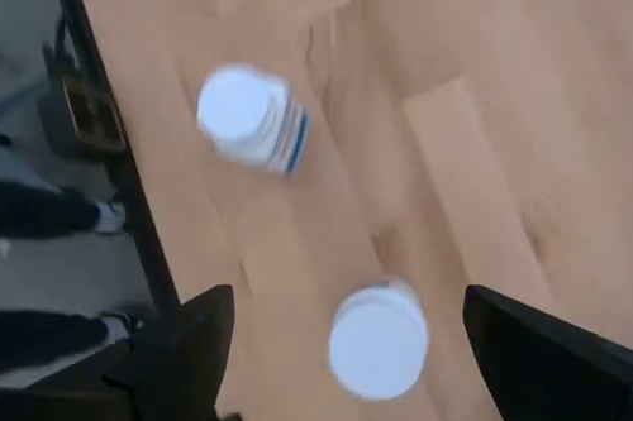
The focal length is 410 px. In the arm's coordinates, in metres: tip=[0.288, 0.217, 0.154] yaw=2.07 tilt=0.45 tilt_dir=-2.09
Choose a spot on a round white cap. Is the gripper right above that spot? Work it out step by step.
Round white cap: at (380, 341)
Where the gripper would land: (392, 265)
Gap right in the image ≈ 0.001 m
Gap up in the image ≈ -0.029 m
Image right, in the arm's axes = (cos(yaw), sin(yaw)) = (cos(2.07), sin(2.07)) = (-0.479, 0.878)
Image up, in the arm's axes = (-sin(yaw), cos(yaw)) = (-0.878, -0.479)
Move = gap right × image right + gap up × image up = 0.001 × (-0.479, 0.878) + (-0.029) × (-0.878, -0.479) = (0.025, 0.015) m
New position = tip + move = (0.288, 0.217) + (0.025, 0.015) = (0.313, 0.232) m
Length of the move = √(0.025² + 0.015²) = 0.029 m
Lined up (within 0.02 m)? 0.029 ≥ 0.02, so no
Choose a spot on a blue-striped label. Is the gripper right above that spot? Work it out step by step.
Blue-striped label: at (291, 137)
Where the gripper would land: (392, 265)
Gap right in the image ≈ -0.059 m
Gap up in the image ≈ 0.081 m
Image right, in the arm's axes = (cos(yaw), sin(yaw)) = (cos(2.07), sin(2.07)) = (-0.479, 0.878)
Image up, in the arm's axes = (-sin(yaw), cos(yaw)) = (-0.878, -0.479)
Move = gap right × image right + gap up × image up = -0.059 × (-0.479, 0.878) + 0.081 × (-0.878, -0.479) = (-0.043, -0.091) m
New position = tip + move = (0.288, 0.217) + (-0.043, -0.091) = (0.245, 0.126) m
Length of the move = √((-0.043)² + (-0.091)²) = 0.101 m
Lined up (within 0.02 m)? 0.101 ≥ 0.02, so no
